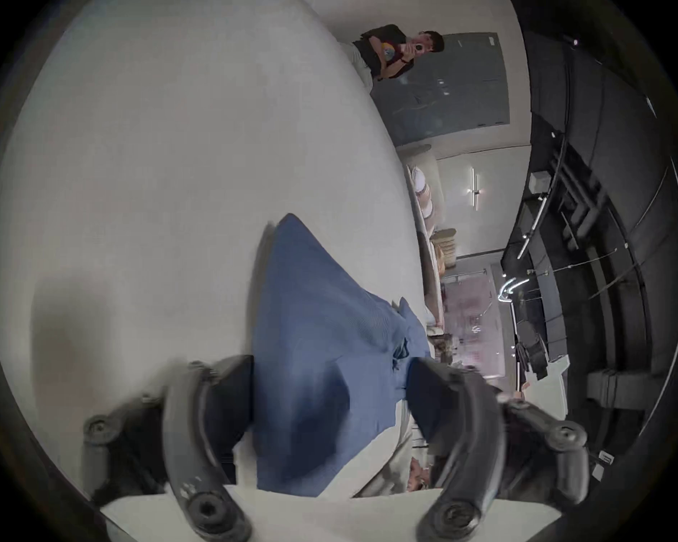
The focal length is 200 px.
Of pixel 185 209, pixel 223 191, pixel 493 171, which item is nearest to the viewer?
pixel 185 209

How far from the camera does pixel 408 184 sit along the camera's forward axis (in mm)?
2401

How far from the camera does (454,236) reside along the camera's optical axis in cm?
444.9

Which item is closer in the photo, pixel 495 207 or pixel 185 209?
pixel 185 209

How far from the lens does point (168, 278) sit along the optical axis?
6.5 cm

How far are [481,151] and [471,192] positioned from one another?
943 millimetres

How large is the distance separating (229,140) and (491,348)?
5.999m

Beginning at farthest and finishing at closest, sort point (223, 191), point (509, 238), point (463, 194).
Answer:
point (509, 238)
point (463, 194)
point (223, 191)

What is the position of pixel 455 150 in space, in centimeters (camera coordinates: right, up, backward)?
(181.1, 185.8, -248.1)

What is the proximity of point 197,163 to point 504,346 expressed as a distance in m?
5.895

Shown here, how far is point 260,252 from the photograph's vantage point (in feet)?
0.373

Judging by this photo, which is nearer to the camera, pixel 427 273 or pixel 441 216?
pixel 427 273

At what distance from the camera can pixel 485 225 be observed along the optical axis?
3.940m

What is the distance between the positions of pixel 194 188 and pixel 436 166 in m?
3.421

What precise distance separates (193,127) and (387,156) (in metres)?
0.753

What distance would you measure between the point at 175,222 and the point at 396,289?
387mm

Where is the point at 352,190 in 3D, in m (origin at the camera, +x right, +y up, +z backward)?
(0.018, 0.110, -0.266)

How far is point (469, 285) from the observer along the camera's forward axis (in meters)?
5.321

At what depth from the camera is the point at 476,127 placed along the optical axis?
2022 mm

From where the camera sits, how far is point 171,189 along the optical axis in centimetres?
6.7

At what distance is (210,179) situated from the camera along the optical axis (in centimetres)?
8.6

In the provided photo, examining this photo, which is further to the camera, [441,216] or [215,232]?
[441,216]

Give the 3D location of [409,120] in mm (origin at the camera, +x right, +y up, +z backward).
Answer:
(965, 2050, -2187)
